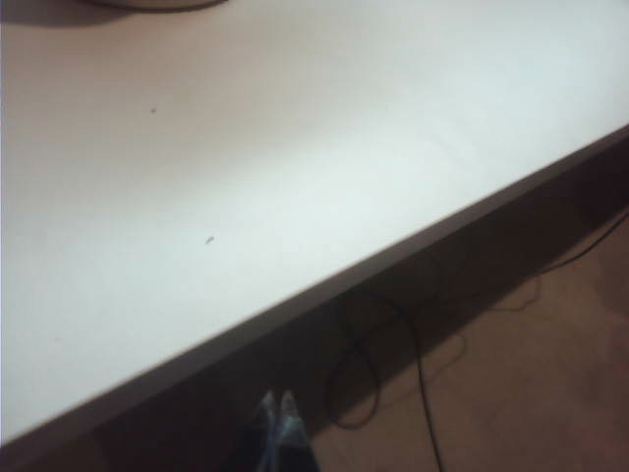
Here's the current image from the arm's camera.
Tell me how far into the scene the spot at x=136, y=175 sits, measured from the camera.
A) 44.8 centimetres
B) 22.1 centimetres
B)
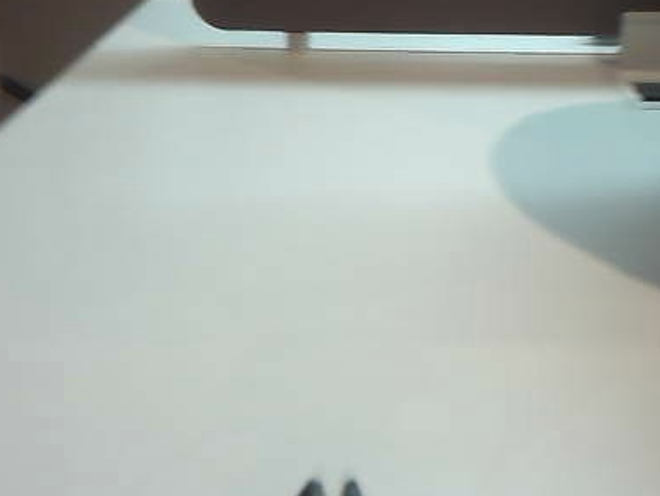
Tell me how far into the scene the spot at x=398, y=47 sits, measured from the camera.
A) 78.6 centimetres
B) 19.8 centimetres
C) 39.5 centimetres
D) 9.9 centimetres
A)
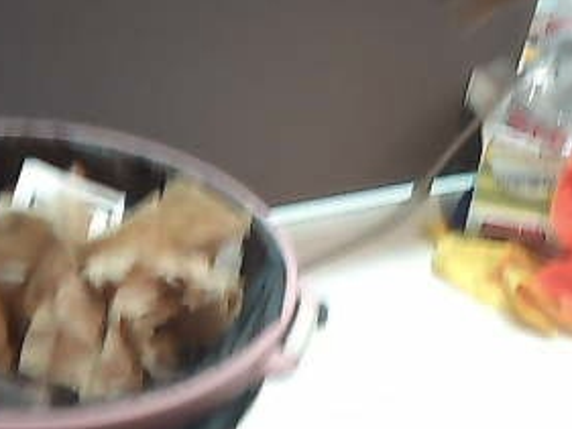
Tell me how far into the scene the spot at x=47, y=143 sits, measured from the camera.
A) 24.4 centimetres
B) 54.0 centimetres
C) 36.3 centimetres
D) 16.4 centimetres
B)
